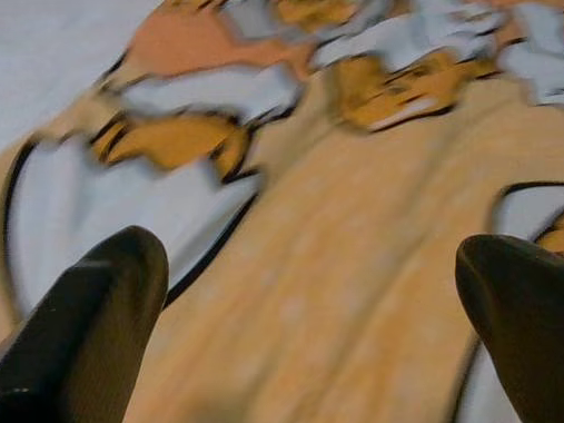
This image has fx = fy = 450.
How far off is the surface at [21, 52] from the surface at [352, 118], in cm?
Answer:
~26.6 cm
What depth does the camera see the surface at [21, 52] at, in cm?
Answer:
~35.2 cm
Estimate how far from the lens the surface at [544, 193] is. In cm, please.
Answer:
~24.9 cm
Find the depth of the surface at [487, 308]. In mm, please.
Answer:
~93 mm
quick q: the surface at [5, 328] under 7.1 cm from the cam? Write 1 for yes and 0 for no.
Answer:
0
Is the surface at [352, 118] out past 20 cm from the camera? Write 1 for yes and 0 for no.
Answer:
1
